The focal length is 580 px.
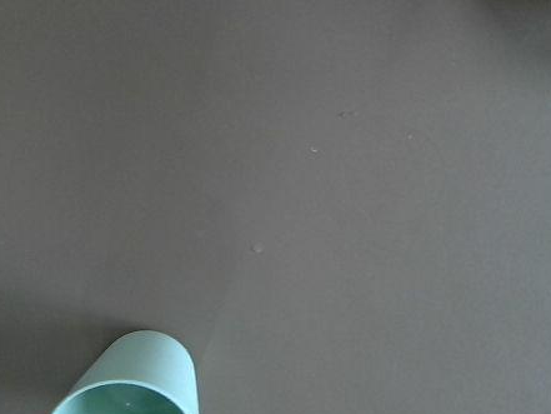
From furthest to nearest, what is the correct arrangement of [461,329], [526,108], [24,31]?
[461,329] → [526,108] → [24,31]

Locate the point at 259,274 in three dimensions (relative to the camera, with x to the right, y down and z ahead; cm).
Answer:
(-1.0, 4.0, 34.6)

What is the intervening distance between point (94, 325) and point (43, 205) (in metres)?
0.078

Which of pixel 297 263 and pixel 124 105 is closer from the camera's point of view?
pixel 124 105

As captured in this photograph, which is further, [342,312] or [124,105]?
[342,312]

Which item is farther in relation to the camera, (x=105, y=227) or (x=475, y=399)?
(x=475, y=399)

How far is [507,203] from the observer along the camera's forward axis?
1.126ft

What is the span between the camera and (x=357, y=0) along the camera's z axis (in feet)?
1.034

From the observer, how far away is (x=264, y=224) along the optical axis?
1.113 ft

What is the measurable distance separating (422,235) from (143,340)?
0.175 metres

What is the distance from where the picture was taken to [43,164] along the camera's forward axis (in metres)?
0.326

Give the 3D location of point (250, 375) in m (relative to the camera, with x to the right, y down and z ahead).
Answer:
(-0.016, 0.105, 0.359)

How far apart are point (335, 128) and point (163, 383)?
0.542ft

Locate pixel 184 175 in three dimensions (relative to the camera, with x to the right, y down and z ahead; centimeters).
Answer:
(-5.2, -1.8, 33.1)

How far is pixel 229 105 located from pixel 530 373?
0.823ft

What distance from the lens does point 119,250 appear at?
338 mm

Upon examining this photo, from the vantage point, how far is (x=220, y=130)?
32.6 cm

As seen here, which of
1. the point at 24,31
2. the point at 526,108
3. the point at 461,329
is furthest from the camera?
the point at 461,329

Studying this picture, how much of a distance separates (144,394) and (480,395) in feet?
0.694

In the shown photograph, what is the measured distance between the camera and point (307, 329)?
354 millimetres

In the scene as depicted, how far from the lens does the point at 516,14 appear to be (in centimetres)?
32.0

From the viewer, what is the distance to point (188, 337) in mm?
352

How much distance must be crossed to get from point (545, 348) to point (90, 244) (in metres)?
0.286
